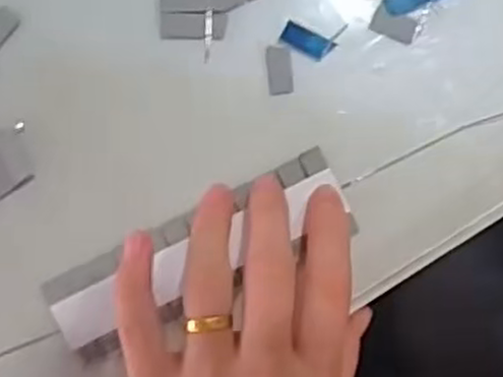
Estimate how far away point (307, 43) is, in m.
0.31
